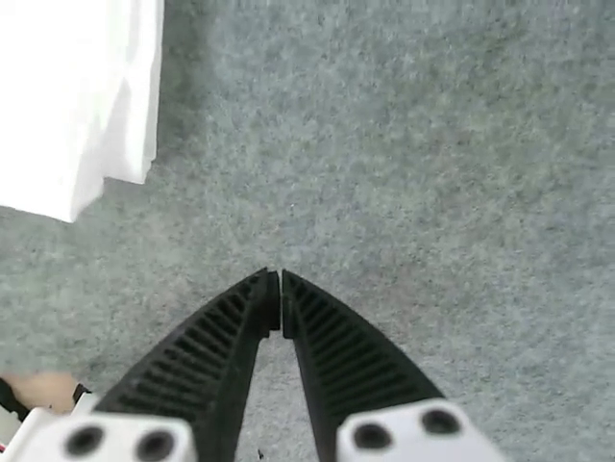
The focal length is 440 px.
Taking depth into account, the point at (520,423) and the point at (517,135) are 0.15m apart.
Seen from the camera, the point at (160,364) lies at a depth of 0.09m.
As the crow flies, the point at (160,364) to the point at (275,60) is 0.11m.
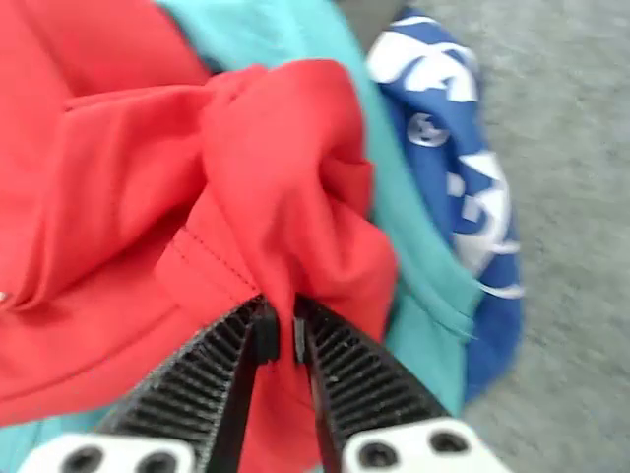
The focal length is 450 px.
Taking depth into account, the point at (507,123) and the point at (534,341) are 0.10m apart.
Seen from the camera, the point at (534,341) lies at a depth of 0.20m.
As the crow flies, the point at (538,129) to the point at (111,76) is 0.19m.
